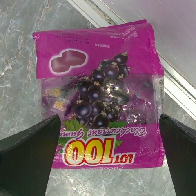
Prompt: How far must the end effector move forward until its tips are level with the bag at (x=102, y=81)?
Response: 0.040 meters along the approach axis.

